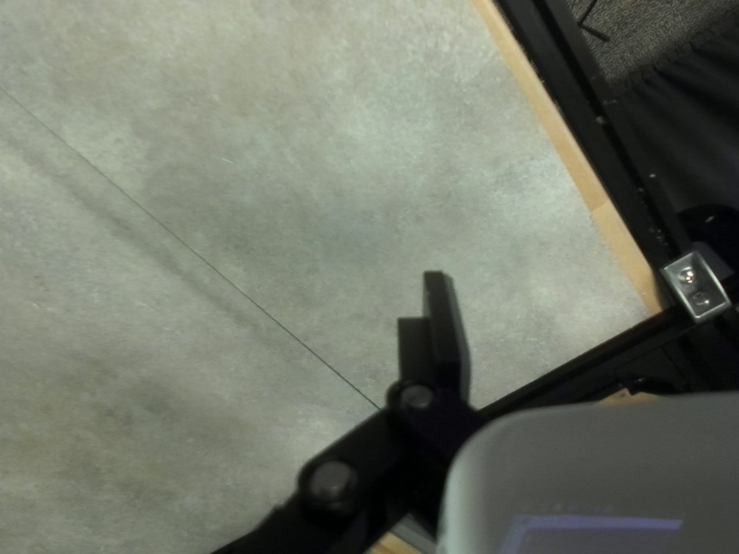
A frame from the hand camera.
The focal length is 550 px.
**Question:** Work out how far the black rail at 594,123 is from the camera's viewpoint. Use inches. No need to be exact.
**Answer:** 9 inches

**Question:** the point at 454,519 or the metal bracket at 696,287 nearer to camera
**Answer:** The point at 454,519

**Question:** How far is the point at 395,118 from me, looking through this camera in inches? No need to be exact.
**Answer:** 9 inches

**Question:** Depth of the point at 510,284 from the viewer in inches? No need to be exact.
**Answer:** 11 inches

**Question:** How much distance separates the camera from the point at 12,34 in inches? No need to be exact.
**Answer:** 9 inches

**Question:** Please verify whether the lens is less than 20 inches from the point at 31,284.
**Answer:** Yes

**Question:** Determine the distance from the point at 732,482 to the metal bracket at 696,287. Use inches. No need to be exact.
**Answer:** 9 inches

